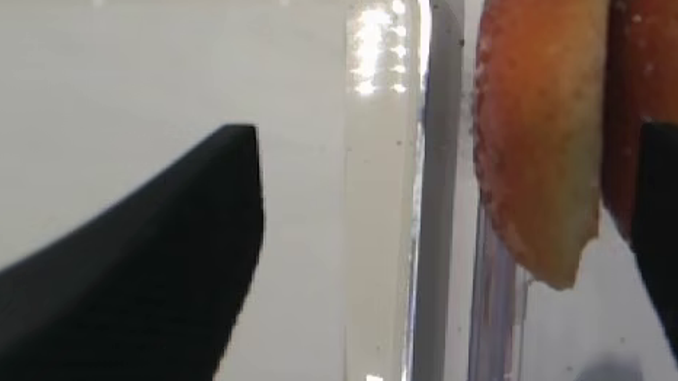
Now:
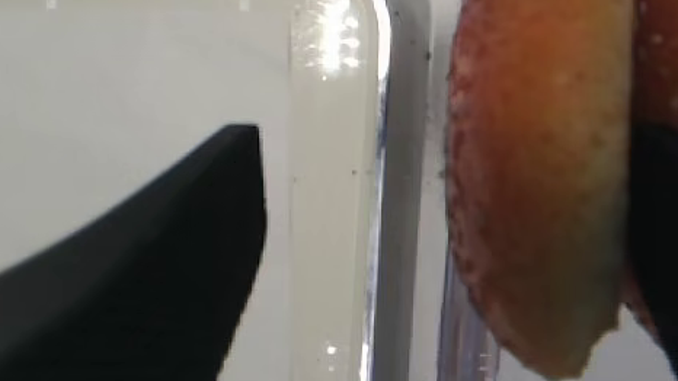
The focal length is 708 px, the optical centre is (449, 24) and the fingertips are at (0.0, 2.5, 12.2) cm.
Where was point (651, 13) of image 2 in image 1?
out of view
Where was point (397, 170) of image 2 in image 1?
[437, 141]
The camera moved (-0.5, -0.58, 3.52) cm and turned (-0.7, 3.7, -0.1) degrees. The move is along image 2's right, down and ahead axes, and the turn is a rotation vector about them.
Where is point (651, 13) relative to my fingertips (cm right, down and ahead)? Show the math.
Same point in image 1: out of view, so can't triangulate
Depth by eye ≈ 12.9 cm
Right of the camera = (x − centre x) × depth ÷ focal length = (651 − 449) × 12.9 ÷ 708 = 3.7 cm
Down from the camera = (y − centre y) × depth ÷ focal length = (13 − 24) × 12.9 ÷ 708 = -0.2 cm
From the fingertips = (right, down, depth) − fingertips = (3.7, -0.2, 12.9) − (0.0, 2.5, 12.2) = (3.7, -2.7, 0.7) cm
Between the fingers? no
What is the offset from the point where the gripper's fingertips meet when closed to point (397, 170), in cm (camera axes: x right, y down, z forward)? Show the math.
Same point in image 1: (437, 141)
Lens distortion: small
Corrected for the turn = (437, 141) rotated by (0.7, -3.7, 0.1) degrees = (391, 132)
Parallax in y = 132 − 170 = -38 px
Pixels from centre = 132 − 24 = 108 px
Depth = (focal length × move down − pixels from centre × move ahead) ÷ parallax = (708 × (-0.58) − 108 × 3.52) ÷ (-38) = (-410.64 − 380.16) ÷ (-38) = -790.8 ÷ (-38) = 20.8 cm
Right of the camera = (x − centre x) × depth ÷ focal length = (397 − 449) × 20.8 ÷ 708 = -1.5 cm
Down from the camera = (y − centre y) × depth ÷ focal length = (170 − 24) × 20.8 ÷ 708 = 4.3 cm
From the fingertips = (right, down, depth) − fingertips = (-1.5, 4.3, 20.8) − (0.0, 2.5, 12.2) = (-1.5, 1.8, 8.6) cm
Between the fingers? no
